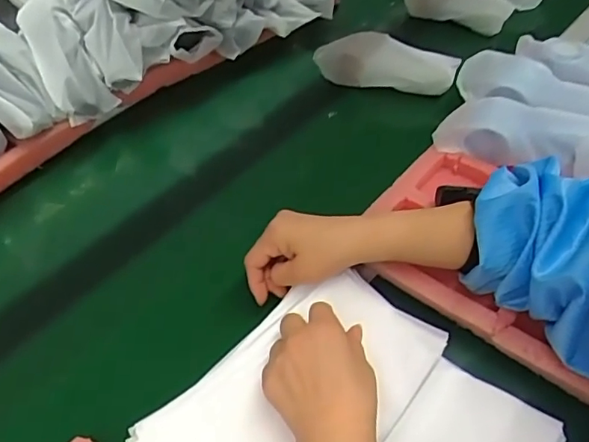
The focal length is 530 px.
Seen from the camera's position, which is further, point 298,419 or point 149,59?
point 149,59

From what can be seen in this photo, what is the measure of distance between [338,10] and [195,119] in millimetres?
346

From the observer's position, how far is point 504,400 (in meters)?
0.437

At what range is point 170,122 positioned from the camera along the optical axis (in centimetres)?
78.3

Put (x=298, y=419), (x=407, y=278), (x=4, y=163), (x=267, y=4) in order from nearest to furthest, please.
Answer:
(x=298, y=419) → (x=407, y=278) → (x=4, y=163) → (x=267, y=4)

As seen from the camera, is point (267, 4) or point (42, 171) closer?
point (42, 171)

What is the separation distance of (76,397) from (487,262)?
0.375m

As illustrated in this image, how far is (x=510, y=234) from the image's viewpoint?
432 mm

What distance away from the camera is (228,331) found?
1.692 feet

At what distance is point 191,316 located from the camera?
50.4 cm

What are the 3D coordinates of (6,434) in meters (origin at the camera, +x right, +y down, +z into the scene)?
(-0.247, 0.183, 0.454)

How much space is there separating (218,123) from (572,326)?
576mm

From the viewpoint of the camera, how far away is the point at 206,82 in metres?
0.788

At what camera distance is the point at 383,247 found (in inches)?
18.41

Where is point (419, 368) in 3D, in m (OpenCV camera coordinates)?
(0.102, 0.120, 0.431)

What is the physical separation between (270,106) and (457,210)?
44.0 cm

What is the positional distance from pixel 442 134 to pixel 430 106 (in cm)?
16.4

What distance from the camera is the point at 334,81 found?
75.4cm

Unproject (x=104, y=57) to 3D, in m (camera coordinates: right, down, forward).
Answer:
(-0.233, -0.201, 0.649)

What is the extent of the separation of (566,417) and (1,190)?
0.644 meters

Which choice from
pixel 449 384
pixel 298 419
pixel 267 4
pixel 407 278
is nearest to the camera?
pixel 298 419

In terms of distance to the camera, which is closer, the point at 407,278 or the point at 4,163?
the point at 407,278

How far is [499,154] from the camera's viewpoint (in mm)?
587
